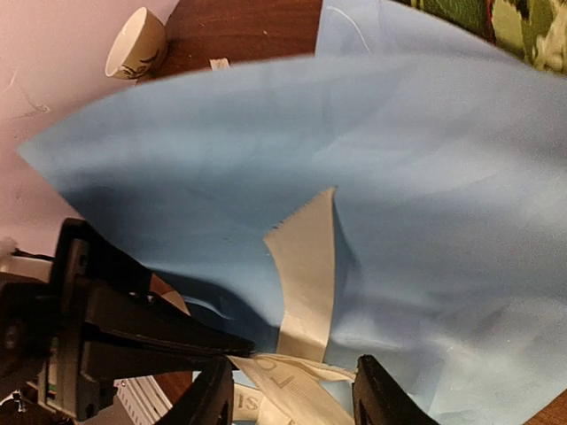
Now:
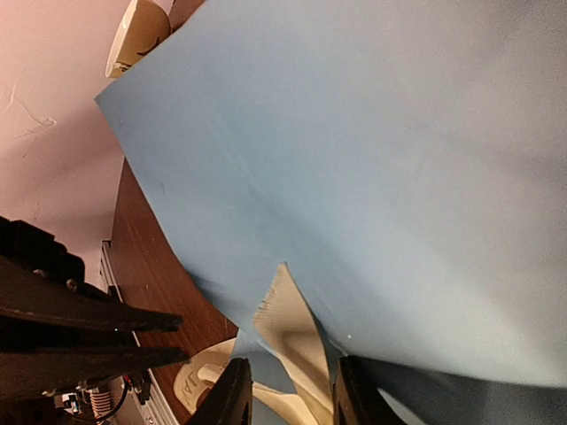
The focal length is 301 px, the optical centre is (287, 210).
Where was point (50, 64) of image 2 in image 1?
[53, 55]
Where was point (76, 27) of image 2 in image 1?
[80, 26]
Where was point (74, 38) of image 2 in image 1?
[77, 35]
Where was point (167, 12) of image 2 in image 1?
[163, 25]
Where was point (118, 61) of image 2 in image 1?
[123, 65]
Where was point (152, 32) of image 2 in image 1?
[153, 43]
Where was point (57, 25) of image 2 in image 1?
[63, 20]
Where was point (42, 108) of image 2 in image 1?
[40, 95]
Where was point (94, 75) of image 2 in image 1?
[89, 71]
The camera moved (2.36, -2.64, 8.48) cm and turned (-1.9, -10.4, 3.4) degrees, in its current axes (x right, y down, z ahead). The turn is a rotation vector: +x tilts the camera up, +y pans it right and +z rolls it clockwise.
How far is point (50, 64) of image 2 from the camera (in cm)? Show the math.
Match in image 1: (53, 55)
Lens distortion: too large to triangulate
Depth ≈ 32.1 cm
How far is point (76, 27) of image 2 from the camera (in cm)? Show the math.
Match in image 1: (80, 26)
Lens distortion: too large to triangulate
Depth ≈ 32.0 cm
